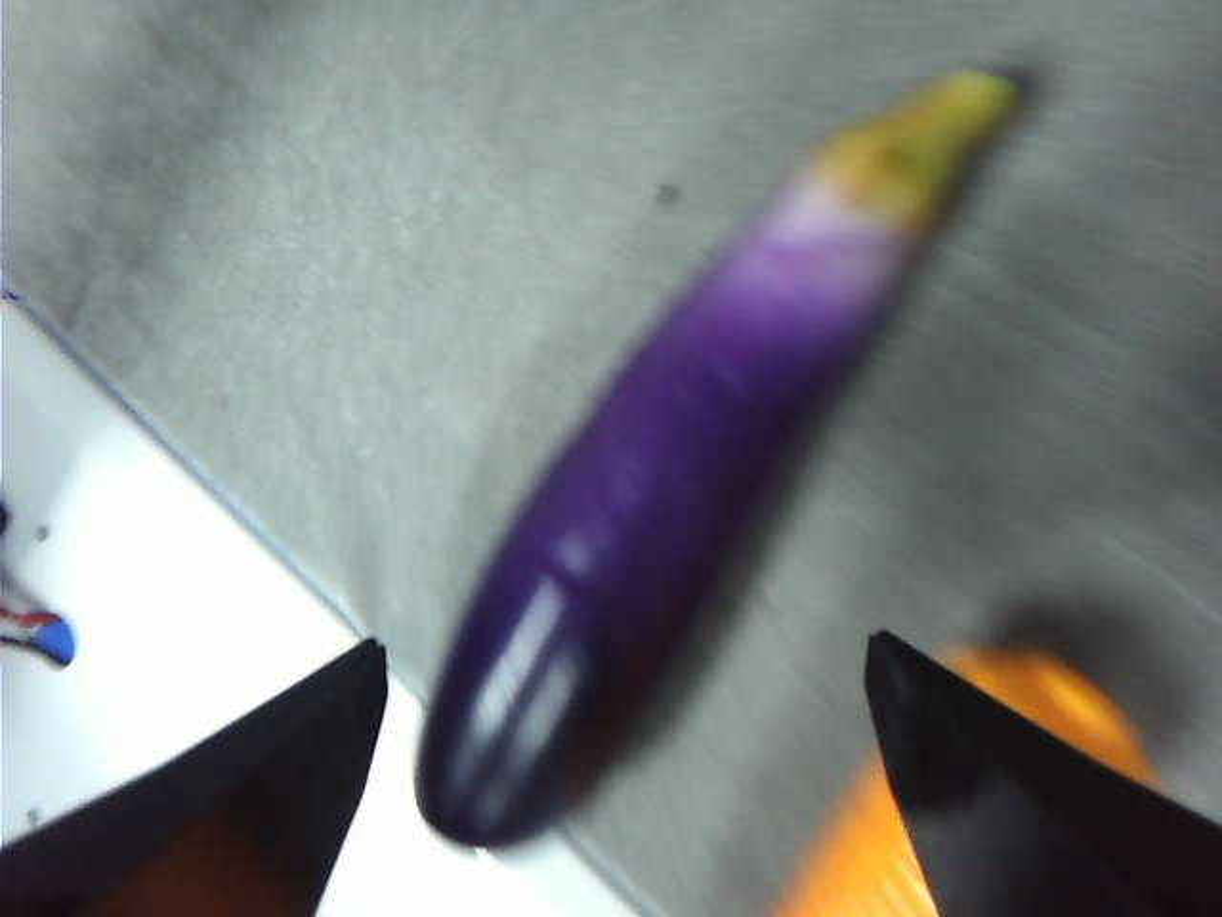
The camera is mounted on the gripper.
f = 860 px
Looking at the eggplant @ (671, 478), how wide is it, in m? 0.044 metres
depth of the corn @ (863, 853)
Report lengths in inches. 6.5 inches
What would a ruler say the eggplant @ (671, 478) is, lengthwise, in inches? 7.4 inches
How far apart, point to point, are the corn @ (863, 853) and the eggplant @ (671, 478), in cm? 8.3 centimetres
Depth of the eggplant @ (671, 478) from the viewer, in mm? 191 millimetres
